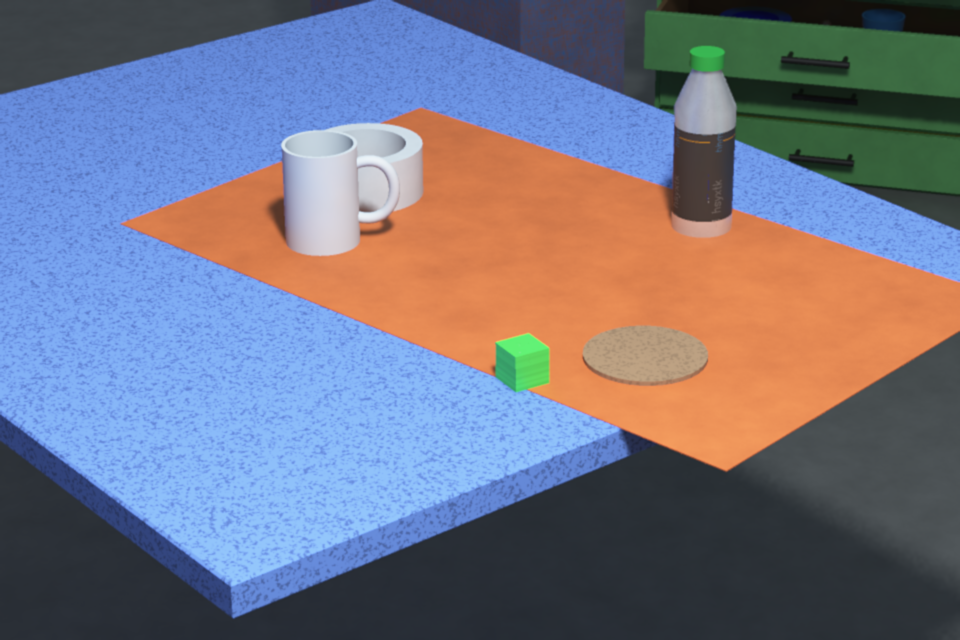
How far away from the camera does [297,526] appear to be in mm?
1716

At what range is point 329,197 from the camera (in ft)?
6.925

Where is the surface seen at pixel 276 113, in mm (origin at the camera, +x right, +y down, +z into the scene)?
(-205, -208, 2452)

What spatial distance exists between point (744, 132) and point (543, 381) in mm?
2118

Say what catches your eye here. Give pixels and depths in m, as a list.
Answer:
- mug (328, 192): 2.108 m
- coaster (645, 355): 1.943 m

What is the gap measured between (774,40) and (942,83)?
26.4 cm

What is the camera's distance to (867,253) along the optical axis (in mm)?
2128

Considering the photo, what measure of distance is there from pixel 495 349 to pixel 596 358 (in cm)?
8.7

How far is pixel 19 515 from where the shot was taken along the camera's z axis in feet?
9.913

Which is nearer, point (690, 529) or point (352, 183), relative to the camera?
point (352, 183)

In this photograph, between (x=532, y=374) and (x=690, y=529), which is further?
(x=690, y=529)

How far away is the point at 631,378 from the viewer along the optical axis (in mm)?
1907

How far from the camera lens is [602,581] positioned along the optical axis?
9.419 ft

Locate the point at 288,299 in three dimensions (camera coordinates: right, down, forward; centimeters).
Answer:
(-16.2, -1.7, 205.5)

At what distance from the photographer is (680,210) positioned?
2.161m

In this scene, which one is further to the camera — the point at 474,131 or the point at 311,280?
the point at 474,131

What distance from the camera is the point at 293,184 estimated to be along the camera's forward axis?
2.113 metres

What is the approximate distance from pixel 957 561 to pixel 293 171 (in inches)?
45.67
